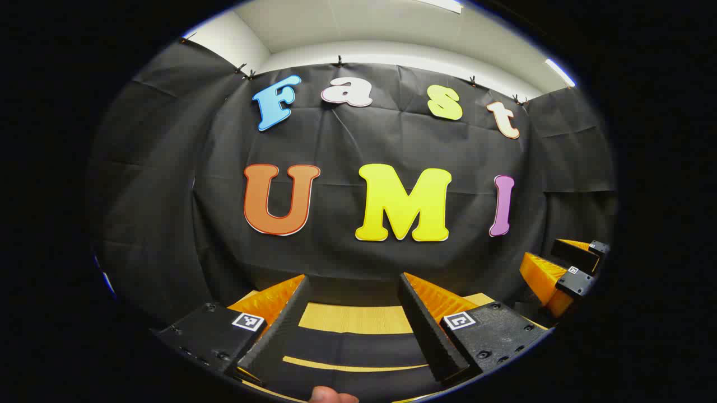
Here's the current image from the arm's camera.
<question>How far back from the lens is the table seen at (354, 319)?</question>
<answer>49.9 centimeters</answer>
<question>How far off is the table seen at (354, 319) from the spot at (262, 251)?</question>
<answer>43.9 centimeters</answer>
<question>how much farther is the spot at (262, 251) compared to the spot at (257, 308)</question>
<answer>51.1 centimeters</answer>
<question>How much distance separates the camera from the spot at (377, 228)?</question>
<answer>59.7 centimeters</answer>
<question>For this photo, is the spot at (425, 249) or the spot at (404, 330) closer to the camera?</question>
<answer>the spot at (404, 330)</answer>
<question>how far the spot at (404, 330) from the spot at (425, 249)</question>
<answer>33.7 centimeters</answer>
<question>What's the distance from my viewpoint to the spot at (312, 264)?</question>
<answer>59.6 centimeters</answer>
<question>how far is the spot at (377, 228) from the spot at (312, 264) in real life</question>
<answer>27.4 centimeters</answer>
